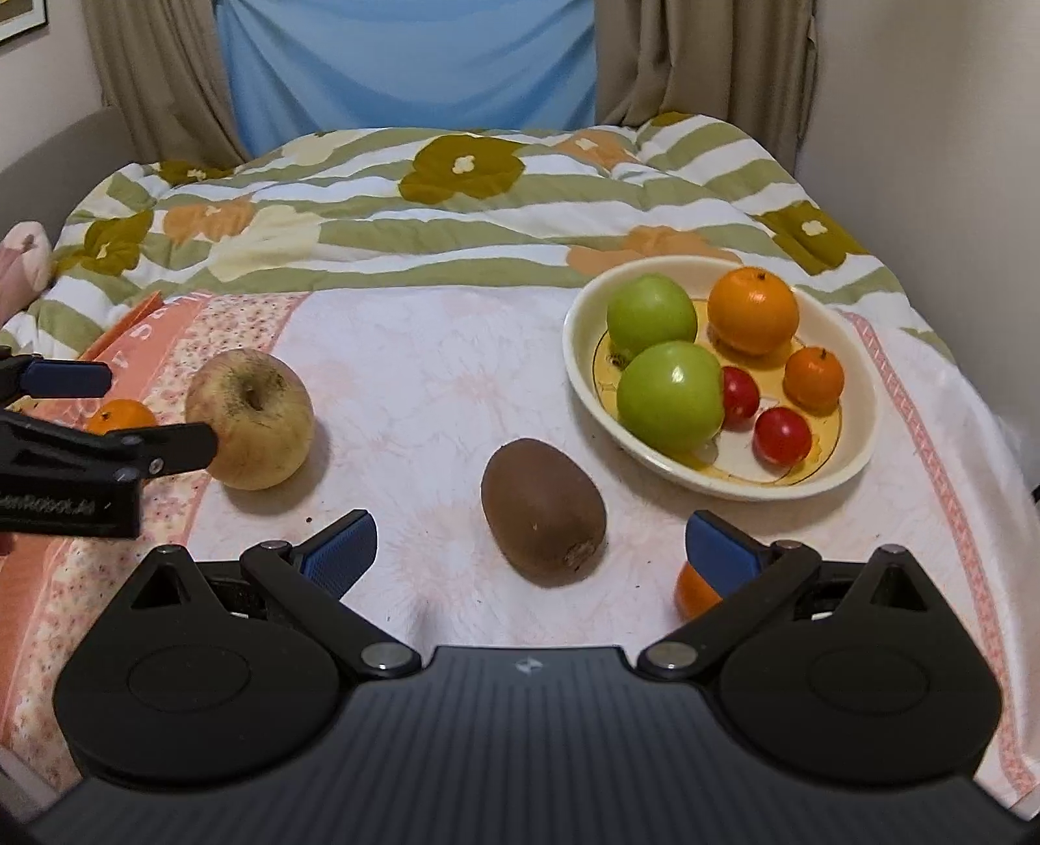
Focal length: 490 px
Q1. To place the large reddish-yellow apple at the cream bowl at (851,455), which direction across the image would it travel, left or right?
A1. Right.

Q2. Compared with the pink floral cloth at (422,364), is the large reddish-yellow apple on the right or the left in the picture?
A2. Left.

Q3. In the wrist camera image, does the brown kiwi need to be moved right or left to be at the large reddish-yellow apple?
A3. Left.

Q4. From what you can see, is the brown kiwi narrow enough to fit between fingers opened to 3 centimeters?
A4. No.

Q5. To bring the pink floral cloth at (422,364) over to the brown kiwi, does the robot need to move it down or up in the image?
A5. Down.

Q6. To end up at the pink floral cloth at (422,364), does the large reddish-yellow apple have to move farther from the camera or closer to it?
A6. Farther.

